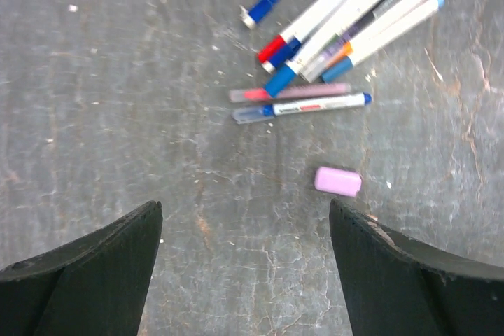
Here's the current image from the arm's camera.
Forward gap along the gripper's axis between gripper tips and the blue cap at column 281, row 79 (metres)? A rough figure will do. Around 0.16 m forward.
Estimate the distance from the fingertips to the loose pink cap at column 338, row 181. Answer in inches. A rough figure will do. approx 6 in
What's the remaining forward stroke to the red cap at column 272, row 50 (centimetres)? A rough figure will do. It's 20 cm.
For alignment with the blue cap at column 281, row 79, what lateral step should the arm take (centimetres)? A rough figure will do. About 3 cm to the right, I think.
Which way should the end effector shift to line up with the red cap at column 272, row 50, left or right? Right, judging by the image.
